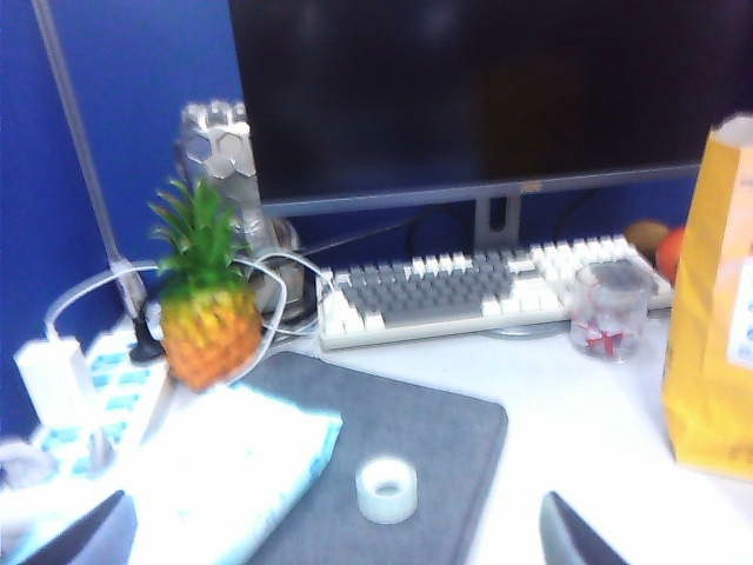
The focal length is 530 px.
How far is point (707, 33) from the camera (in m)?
0.570
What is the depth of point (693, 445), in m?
0.443
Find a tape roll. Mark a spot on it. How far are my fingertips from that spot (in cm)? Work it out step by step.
Where the fingertips would meet: at (334, 498), depth ≈ 9.5 cm
Tape roll: at (388, 490), depth ≈ 40.1 cm
Ahead = object depth - fingertip depth = 40.1 - 9.5 = 30.6 cm
Right of the fingertips ≈ 1.1 cm
Down from the fingertips ≈ 11.6 cm
Straight-line distance = √(ahead² + right² + down²) = √(30.6² + 1.1² + 11.6²) = 32.7 cm
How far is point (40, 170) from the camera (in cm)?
54.3
